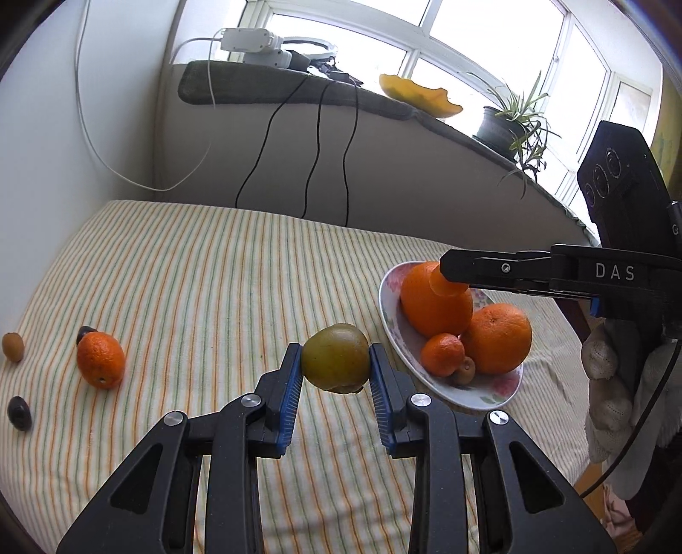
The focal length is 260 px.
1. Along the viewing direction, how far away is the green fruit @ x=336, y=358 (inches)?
4.2 inches.
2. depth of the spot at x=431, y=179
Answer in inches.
19.7 inches.
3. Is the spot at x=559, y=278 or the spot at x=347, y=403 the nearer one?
The spot at x=559, y=278.
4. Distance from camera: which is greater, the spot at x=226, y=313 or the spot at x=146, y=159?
The spot at x=146, y=159.
